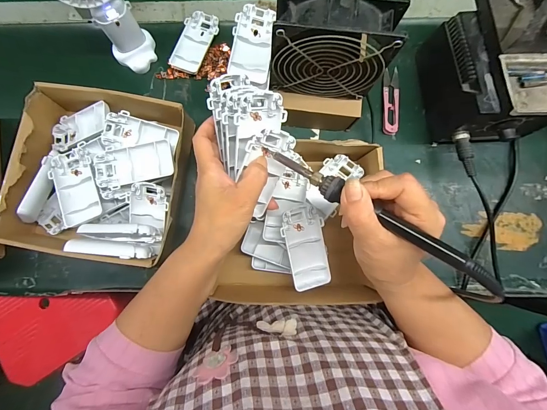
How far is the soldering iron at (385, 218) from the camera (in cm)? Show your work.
Opposite edges: (266, 147), (504, 294)
Real size across the line of sight: about 23.6 cm
Apparent size = sqrt((504 - 266)^2 + (294 - 147)^2) = 280 px
Focal length: about 290 px
Depth = focal length * real size / apparent size = 290 * 23.6 / 280 = 24.4 cm
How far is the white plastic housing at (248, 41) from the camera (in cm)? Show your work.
Opposite edges: (264, 8), (252, 83)
Real size across the line of sight: about 8.9 cm
Apparent size = sqrt((264 - 252)^2 + (83 - 8)^2) = 76 px
Depth = focal length * real size / apparent size = 290 * 8.9 / 76 = 34.0 cm
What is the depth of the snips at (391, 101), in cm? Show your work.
Opposite edges: (394, 67), (394, 136)
Real size across the line of sight: about 10.0 cm
Apparent size = 136 - 67 = 69 px
Depth = focal length * real size / apparent size = 290 * 10.0 / 69 = 42.0 cm
